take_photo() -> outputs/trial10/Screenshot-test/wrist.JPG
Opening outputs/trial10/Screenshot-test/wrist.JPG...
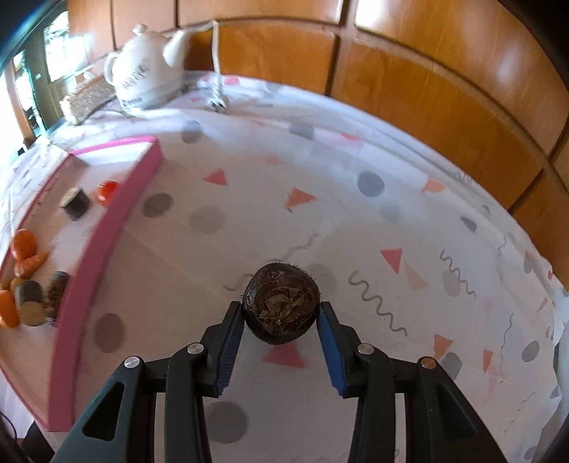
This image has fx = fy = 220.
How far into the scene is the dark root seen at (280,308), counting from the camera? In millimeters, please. Roughly 109 millimetres.
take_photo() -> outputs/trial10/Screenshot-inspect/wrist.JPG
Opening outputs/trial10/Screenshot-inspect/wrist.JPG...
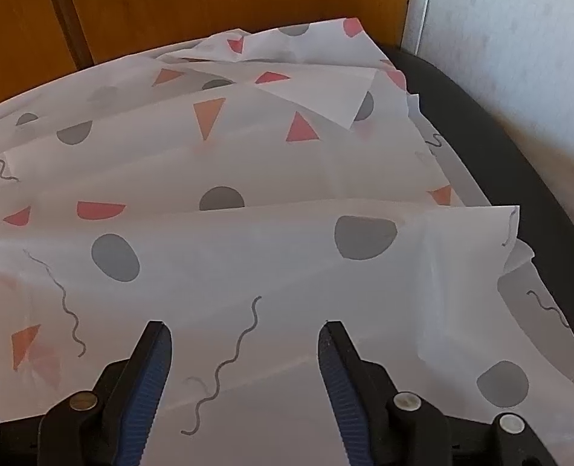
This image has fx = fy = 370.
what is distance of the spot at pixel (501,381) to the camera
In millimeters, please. Roughly 160 millimetres.
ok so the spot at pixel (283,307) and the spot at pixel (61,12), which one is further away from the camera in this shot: The spot at pixel (61,12).
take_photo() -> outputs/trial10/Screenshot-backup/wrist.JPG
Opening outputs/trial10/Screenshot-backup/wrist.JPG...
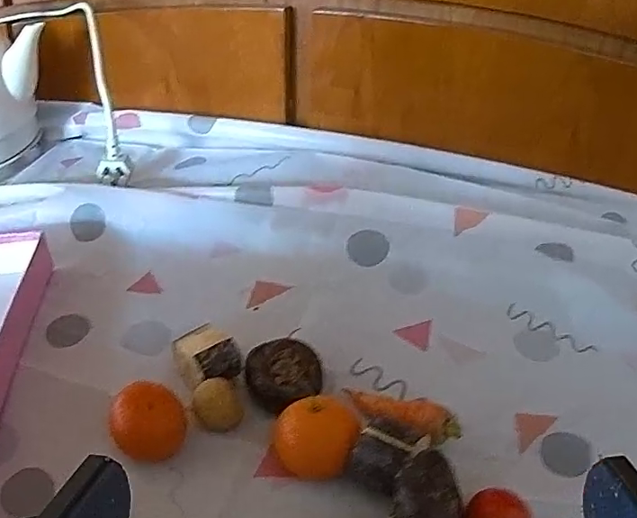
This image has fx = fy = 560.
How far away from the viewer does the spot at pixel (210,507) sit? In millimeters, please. Roughly 236 millimetres.
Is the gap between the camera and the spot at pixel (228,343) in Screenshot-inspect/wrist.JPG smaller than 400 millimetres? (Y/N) Y.
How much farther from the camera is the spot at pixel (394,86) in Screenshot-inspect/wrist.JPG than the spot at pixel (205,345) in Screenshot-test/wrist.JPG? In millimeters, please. 216 millimetres.
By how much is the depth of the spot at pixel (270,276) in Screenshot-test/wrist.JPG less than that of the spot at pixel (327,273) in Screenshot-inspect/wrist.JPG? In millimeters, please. 69 millimetres.
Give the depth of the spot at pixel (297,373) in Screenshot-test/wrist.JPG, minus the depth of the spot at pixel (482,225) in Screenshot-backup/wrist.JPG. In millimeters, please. -264 millimetres.
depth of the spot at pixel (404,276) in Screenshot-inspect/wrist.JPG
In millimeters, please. Roughly 181 millimetres.
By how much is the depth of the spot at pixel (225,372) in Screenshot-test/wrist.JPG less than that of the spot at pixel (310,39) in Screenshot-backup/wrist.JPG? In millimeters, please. 421 millimetres.
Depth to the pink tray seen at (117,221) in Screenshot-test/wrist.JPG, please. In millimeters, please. Roughly 155 millimetres.
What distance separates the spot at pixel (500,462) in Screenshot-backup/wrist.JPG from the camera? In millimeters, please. Roughly 261 millimetres.
